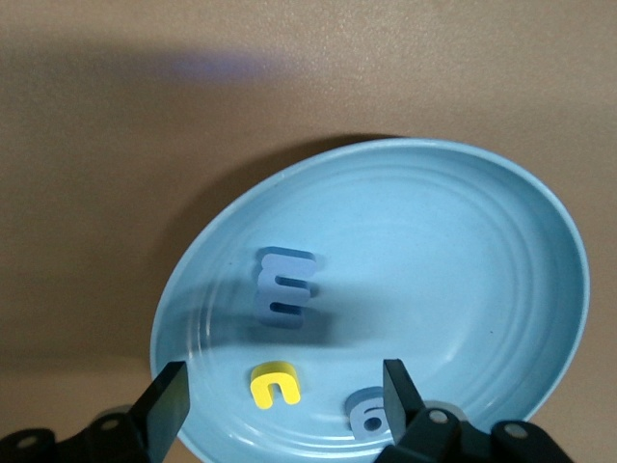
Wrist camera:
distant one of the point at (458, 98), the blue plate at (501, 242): The blue plate at (501, 242).
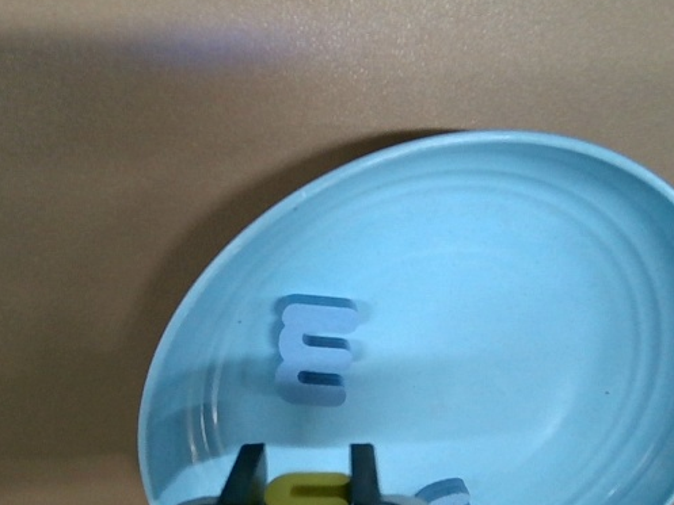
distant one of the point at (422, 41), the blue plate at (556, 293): The blue plate at (556, 293).
